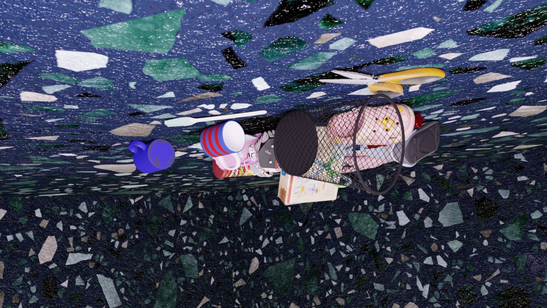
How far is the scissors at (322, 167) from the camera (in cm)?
88.8
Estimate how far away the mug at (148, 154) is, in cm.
103.9
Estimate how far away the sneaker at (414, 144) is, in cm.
111.5
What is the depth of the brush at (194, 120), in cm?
84.0
